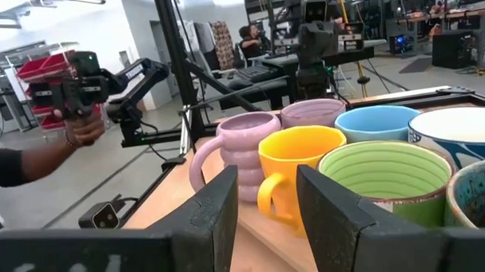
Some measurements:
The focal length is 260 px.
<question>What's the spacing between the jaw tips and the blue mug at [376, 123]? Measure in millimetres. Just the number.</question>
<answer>253</answer>
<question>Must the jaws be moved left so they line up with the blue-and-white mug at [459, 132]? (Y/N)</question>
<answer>N</answer>
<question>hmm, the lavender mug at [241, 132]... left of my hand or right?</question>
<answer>left</answer>
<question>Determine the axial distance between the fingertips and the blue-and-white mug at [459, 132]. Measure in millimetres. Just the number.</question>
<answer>93</answer>
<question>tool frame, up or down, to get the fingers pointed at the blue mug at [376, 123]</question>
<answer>down</answer>
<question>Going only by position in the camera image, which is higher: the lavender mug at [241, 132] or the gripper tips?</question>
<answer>the lavender mug at [241, 132]</answer>
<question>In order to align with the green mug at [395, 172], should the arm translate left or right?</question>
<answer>right</answer>
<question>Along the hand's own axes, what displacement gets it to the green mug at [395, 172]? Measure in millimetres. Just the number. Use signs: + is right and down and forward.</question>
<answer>[113, 51, 89]</answer>
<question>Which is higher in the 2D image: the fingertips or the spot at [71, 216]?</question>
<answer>the fingertips</answer>
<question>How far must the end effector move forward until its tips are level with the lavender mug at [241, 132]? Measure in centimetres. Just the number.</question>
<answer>19.3</answer>
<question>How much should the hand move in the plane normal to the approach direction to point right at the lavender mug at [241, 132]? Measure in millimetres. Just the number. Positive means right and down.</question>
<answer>[-16, 55]</answer>
